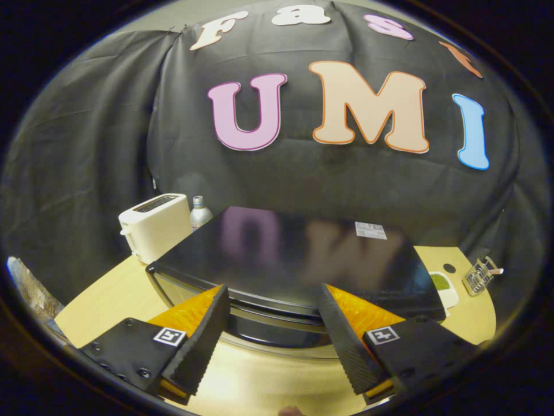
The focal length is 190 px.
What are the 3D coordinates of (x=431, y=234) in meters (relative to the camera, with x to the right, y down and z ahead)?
(0.542, 0.100, 0.492)

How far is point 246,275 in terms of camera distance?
0.572 feet

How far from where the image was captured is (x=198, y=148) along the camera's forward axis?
647mm

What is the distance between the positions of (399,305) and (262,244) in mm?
173

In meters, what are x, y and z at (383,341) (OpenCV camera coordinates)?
(0.047, 0.067, 0.052)

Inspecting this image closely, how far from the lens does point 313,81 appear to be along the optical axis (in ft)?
1.403

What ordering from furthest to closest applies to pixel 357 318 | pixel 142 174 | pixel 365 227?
1. pixel 142 174
2. pixel 365 227
3. pixel 357 318

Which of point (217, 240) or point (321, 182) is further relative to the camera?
point (321, 182)

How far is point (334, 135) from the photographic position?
0.493 m

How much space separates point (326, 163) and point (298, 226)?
348mm

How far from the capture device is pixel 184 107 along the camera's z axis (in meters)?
0.584

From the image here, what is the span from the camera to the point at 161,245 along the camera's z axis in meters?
0.438

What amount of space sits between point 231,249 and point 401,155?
53.1 centimetres

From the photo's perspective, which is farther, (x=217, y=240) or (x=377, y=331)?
(x=217, y=240)

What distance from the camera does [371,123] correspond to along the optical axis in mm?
438

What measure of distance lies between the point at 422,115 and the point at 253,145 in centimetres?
55.3

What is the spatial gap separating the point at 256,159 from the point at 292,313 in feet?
1.837

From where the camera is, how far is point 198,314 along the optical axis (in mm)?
90

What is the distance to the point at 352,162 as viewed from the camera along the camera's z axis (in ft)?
1.680

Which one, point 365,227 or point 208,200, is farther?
point 208,200

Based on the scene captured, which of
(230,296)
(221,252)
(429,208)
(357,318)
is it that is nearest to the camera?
(357,318)

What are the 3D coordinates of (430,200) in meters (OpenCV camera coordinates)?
(0.486, -0.035, 0.457)

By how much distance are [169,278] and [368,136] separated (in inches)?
22.52
